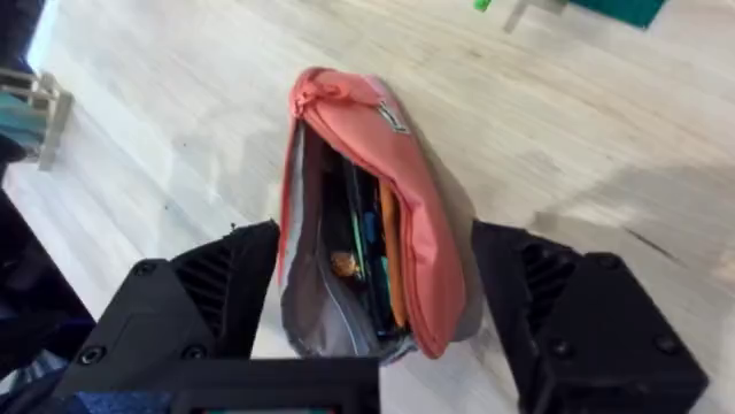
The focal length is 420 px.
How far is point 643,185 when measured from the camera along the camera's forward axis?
0.264 m

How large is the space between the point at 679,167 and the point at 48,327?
38.4 centimetres

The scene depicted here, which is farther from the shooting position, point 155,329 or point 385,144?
point 385,144

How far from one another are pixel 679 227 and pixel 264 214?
33.7cm

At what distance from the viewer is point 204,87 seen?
1.529 ft

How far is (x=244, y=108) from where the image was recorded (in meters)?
0.436

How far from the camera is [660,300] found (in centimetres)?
25.9

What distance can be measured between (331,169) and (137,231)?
32.8 cm

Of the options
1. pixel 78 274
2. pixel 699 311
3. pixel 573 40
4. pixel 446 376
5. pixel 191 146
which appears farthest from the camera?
pixel 78 274

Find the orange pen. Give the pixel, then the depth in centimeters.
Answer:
(391,248), 29.6 centimeters

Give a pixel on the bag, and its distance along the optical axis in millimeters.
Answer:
[419,219], 262 millimeters

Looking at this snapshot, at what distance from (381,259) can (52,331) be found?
207 millimetres

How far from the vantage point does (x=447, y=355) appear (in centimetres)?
32.5

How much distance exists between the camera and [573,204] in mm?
283

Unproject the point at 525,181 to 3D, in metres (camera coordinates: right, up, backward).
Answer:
(0.108, 0.014, -0.299)

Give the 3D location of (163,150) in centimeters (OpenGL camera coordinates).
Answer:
(-25.0, 6.1, -50.0)

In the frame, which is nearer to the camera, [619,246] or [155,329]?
[155,329]

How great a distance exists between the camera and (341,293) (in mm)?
310

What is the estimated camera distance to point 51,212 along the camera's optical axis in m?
0.631
